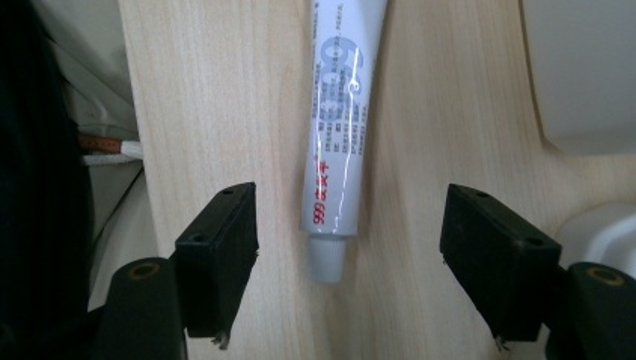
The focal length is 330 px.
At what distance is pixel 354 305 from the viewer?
0.135 meters

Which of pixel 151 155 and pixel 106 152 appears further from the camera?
pixel 106 152

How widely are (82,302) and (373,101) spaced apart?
0.768ft

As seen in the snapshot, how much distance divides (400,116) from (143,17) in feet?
0.381

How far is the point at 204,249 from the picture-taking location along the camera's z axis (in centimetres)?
6.6

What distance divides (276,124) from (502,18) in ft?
0.331

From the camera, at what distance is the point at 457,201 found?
0.294ft

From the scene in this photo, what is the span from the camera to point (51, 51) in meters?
0.220

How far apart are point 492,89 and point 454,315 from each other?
0.093 m

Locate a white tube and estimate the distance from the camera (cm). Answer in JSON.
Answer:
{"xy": [341, 127], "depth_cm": 11.8}

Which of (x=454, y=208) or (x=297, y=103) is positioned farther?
(x=297, y=103)

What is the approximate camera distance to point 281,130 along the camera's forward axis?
0.447 feet

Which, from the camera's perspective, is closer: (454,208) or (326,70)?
(454,208)

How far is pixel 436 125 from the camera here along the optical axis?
0.437ft

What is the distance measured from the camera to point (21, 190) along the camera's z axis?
0.180 metres

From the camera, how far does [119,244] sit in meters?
0.229

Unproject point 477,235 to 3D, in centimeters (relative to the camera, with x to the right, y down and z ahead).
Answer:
(3.9, 1.4, 8.0)

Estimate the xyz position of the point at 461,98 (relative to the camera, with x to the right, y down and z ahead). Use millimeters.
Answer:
(58, -33, 133)
